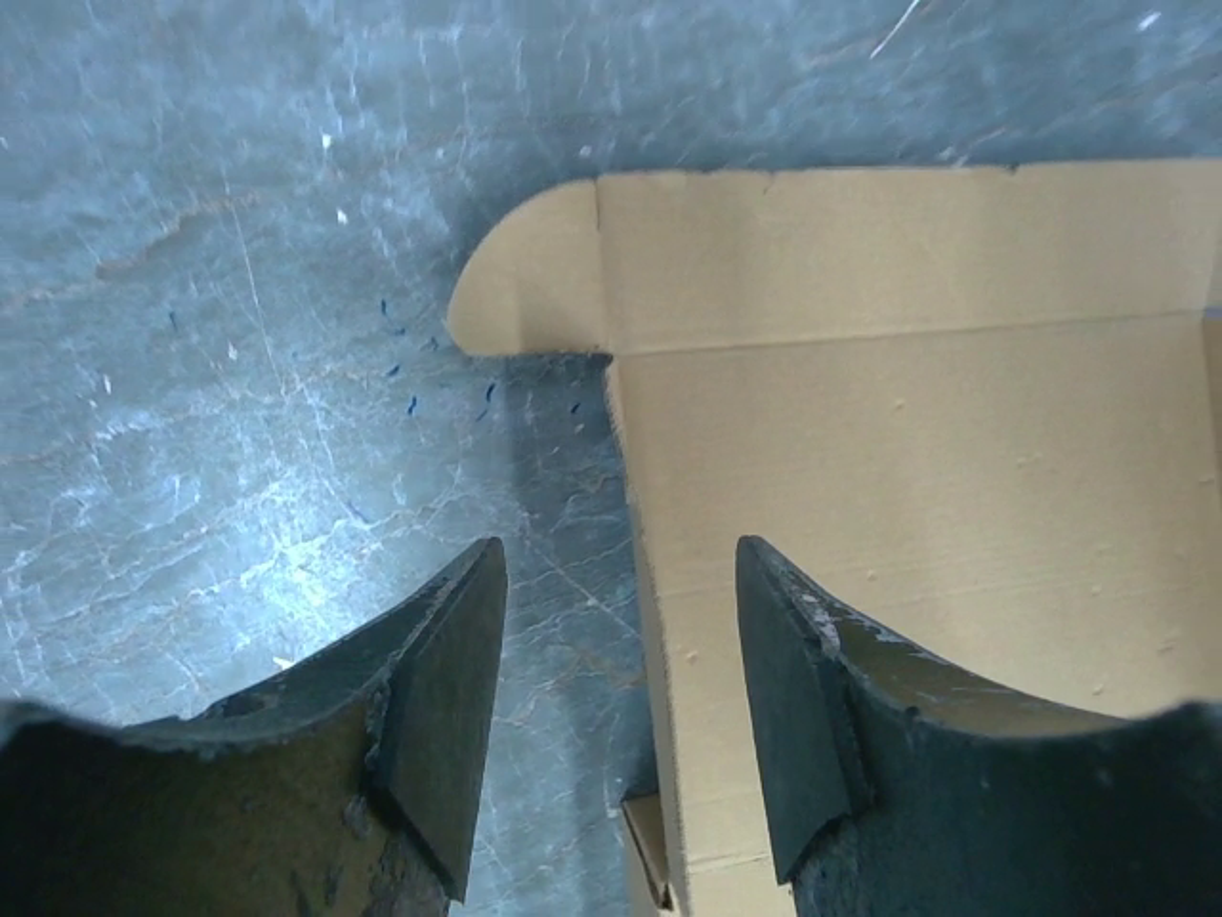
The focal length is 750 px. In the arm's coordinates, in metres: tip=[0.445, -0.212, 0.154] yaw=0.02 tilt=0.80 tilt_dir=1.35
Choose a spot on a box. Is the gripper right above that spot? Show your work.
Box: at (930, 381)
Where the gripper would land: (529, 472)
Gap right in the image ~ 0.147 m
Gap up in the image ~ 0.032 m
Image right, in the arm's axes = (cos(yaw), sin(yaw)) = (cos(0.02), sin(0.02)) = (1.000, 0.020)
Image up, in the arm's axes = (-sin(yaw), cos(yaw)) = (-0.020, 1.000)
Move = gap right * image right + gap up * image up = 0.147 * (1.000, 0.020) + 0.032 * (-0.020, 1.000) = (0.146, 0.035) m
Target = tip + move = (0.445, -0.212) + (0.146, 0.035) = (0.591, -0.177) m
Length of the move = sqrt(0.146**2 + 0.035**2) = 0.150 m
Lined up (within 0.02 m)? 0.150 >= 0.02, so no
